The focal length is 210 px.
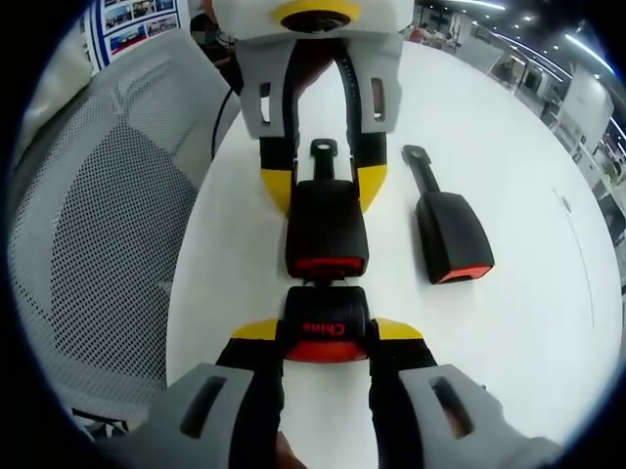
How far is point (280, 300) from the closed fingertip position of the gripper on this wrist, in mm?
36

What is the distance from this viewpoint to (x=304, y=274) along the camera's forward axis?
129mm

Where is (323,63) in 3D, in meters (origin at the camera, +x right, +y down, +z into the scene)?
(0.003, -0.110, 0.100)

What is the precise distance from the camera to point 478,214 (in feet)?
0.561

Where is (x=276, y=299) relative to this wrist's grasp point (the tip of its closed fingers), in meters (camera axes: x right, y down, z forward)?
(-0.033, -0.017, 0.010)

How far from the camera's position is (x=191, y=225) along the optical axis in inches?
6.58

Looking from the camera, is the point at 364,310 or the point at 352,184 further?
the point at 352,184

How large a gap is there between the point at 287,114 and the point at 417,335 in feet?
0.442

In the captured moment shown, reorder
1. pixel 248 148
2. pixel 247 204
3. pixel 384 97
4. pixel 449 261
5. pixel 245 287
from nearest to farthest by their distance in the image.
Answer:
pixel 384 97, pixel 449 261, pixel 245 287, pixel 247 204, pixel 248 148

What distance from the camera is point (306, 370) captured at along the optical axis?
11.2cm

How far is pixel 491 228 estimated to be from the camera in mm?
163

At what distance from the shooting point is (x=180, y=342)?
0.377ft

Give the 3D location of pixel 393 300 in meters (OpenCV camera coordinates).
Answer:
(0.053, 0.046, 0.135)

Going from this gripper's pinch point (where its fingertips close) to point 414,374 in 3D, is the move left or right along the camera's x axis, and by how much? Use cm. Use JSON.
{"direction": "right", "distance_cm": 3.0}

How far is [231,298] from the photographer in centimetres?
13.5

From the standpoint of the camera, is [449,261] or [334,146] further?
[334,146]

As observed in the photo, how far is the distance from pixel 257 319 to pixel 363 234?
0.091 m

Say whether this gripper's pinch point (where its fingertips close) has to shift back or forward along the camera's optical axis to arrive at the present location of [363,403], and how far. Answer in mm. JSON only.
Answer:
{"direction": "back", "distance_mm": 27}

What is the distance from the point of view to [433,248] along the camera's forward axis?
133 mm

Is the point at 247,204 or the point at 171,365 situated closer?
the point at 171,365

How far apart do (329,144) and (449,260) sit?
15.6cm

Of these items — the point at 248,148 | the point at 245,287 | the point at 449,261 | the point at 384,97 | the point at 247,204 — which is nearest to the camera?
the point at 384,97

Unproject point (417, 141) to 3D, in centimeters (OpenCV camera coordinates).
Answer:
(12.2, -11.6, 21.8)

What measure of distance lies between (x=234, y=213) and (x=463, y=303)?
0.208 metres

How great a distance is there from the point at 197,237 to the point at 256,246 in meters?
0.059

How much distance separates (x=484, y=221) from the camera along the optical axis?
0.548 feet

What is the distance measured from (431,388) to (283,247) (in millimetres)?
133
